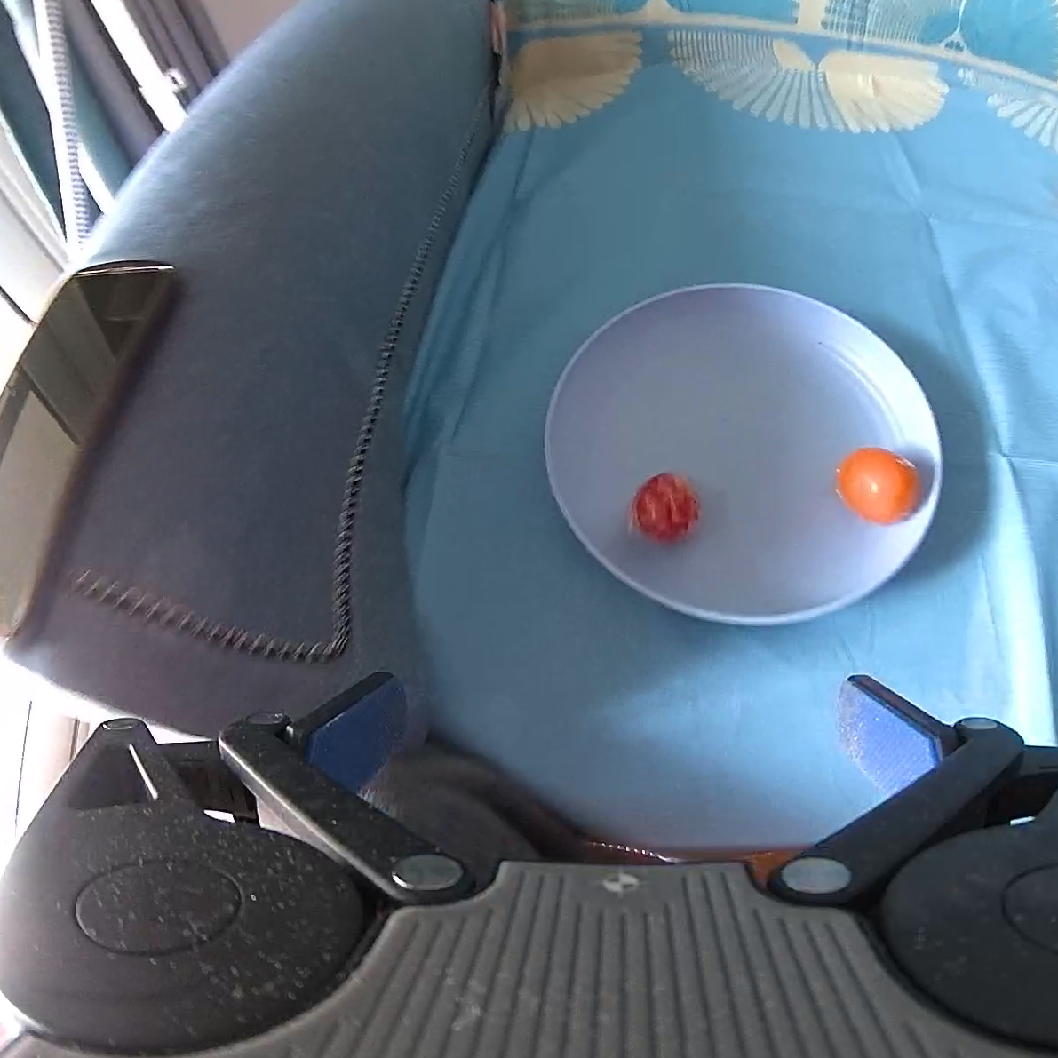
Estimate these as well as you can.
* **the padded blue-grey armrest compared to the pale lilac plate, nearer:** the padded blue-grey armrest
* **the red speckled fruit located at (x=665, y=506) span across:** 1.2 inches
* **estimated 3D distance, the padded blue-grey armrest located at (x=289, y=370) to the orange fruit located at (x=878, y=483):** 10.8 inches
